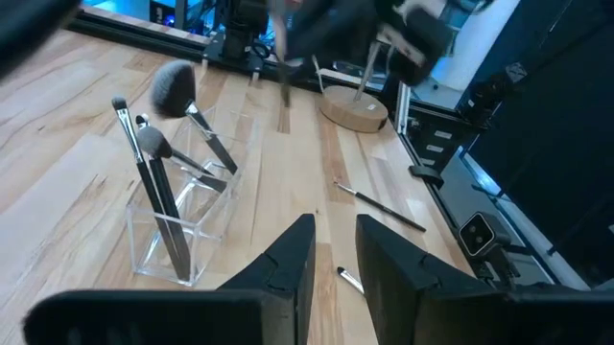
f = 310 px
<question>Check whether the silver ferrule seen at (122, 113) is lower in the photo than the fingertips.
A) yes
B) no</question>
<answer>B) no</answer>
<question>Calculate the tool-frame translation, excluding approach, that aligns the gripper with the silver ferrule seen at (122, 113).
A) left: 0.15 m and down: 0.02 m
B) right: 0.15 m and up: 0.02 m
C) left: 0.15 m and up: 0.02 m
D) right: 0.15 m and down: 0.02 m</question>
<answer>C) left: 0.15 m and up: 0.02 m</answer>
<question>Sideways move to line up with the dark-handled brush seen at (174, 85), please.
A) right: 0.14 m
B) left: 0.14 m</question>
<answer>B) left: 0.14 m</answer>
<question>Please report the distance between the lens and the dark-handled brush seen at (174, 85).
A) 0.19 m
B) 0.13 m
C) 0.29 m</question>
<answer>C) 0.29 m</answer>
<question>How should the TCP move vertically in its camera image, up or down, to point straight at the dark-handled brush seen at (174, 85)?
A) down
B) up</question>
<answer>B) up</answer>
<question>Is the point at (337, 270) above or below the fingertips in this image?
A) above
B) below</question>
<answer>B) below</answer>
